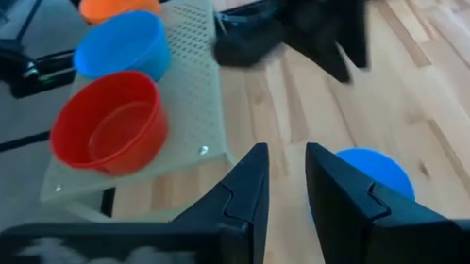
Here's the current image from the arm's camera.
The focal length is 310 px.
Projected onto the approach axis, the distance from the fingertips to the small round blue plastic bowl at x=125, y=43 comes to 12.7 inches.
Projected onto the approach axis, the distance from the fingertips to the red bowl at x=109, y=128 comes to 9.2 inches.
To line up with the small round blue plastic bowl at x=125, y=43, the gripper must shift left.
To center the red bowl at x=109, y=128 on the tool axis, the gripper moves 7.6 inches to the left and 3.7 inches down.
